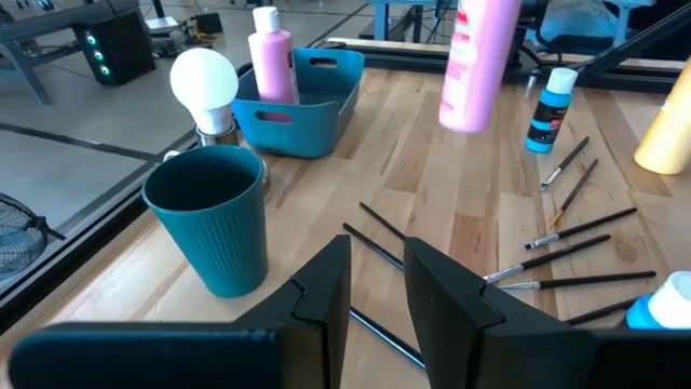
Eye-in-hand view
Planning a pinch grasp on the white light bulb at 202,71: how wide is it?
roughly 5.7 cm
Does the dark teal cup surpass 5.1 cm in width? Yes or no?
Yes.
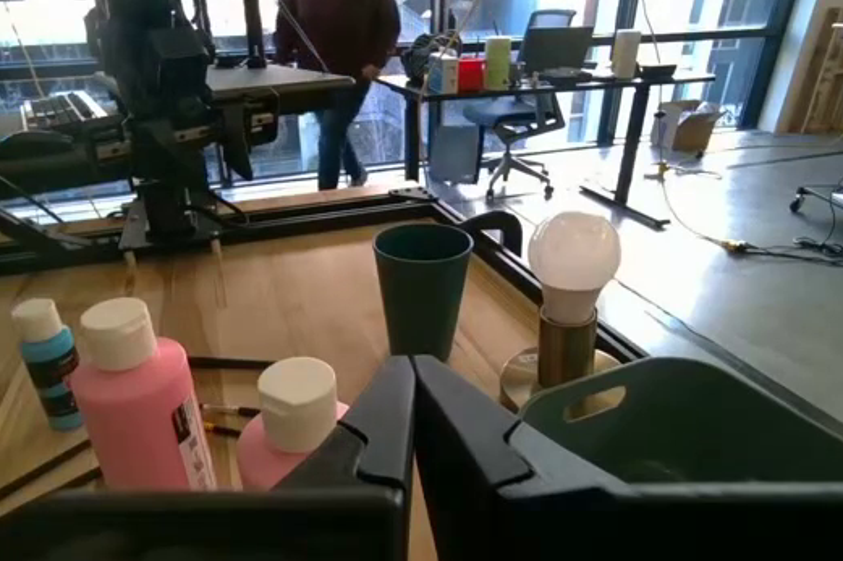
Planning a pinch grasp on the white cap at 296,380: how wide is it?
roughly 2.4 cm
